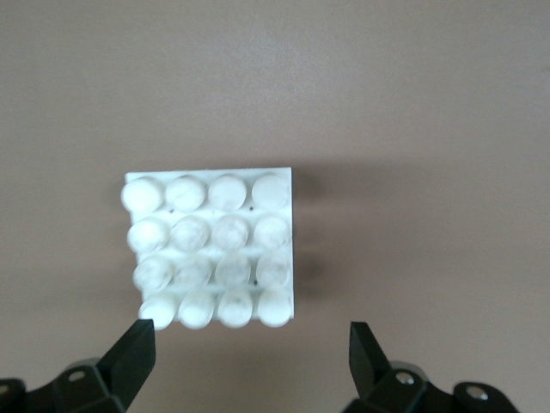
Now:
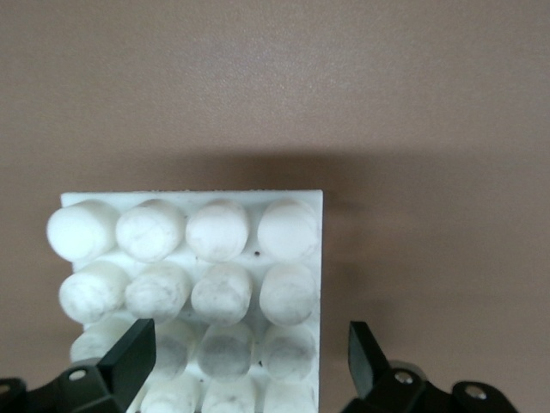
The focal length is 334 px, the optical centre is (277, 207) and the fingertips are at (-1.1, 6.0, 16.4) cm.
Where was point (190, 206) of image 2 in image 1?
[209, 179]
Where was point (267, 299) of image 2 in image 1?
[258, 234]
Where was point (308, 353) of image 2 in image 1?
[284, 267]
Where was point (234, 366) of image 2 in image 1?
[239, 277]
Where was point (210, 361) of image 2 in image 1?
[224, 274]
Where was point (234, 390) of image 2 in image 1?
[239, 293]
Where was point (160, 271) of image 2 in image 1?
[192, 218]
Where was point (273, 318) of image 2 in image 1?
[262, 245]
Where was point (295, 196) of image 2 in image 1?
[274, 171]
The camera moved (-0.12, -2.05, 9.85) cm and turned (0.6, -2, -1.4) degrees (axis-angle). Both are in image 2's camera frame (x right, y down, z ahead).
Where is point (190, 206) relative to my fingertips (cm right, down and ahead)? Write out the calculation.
Same point in image 1: (209, 179)
Lens distortion: small
Corrected for the turn = (209, 179) rotated by (-0.6, 2, 1.4) degrees = (222, 181)
Shift in x = 222 - 190 = 32 px
Pixels from centre = 222 - 277 = -55 px
Depth = (focal length * move right - pixels from centre * move ahead) / shift = (334 * (-0.12) - (-55) * 9.85) / 32 = (-40.08 - (-541.75)) / 32 = 501.67 / 32 = 15.7 cm
Right of the camera = (x - centre x) * depth / focal length = (190 - 277) * 15.7 / 334 = -4.1 cm
Down from the camera = (y - centre y) * depth / focal length = (206 - 207) * 15.7 / 334 = 0.0 cm
Offset = (right, down, depth) - fingertips = (-4.1, 0.0, 15.7) - (-1.1, 6.0, 16.4) = (-3.0, -6.0, -0.7) cm
If I closed now, would that point be between the fingertips? no
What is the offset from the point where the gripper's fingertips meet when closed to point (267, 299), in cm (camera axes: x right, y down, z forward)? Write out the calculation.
Same point in image 1: (258, 234)
Lens distortion: small
Corrected for the turn = (258, 234) rotated by (-0.6, 2, 1.4) degrees = (269, 237)
Shift in y = 237 - 299 = -62 px
Pixels from centre = 237 - 207 = 30 px
Depth = (focal length * move down - pixels from centre * move ahead) / shift = (334 * (-2.05) - 30 * 9.85) / (-62) = (-684.7 - 295.5) / (-62) = -980.2 / (-62) = 15.8 cm
Right of the camera = (x - centre x) * depth / focal length = (267 - 277) * 15.8 / 334 = -0.5 cm
Down from the camera = (y - centre y) * depth / focal length = (299 - 207) * 15.8 / 334 = 4.4 cm
Offset = (right, down, depth) - fingertips = (-0.5, 4.4, 15.8) - (-1.1, 6.0, 16.4) = (0.6, -1.6, -0.6) cm
If I closed now, would that point be between the fingertips? maybe
